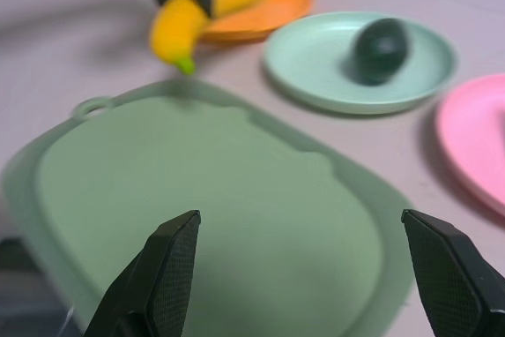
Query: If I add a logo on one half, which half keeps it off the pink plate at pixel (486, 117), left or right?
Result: left
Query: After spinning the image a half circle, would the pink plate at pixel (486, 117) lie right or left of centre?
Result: left
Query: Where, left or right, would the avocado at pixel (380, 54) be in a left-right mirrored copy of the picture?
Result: left
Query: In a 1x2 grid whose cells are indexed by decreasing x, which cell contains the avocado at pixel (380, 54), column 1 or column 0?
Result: column 0
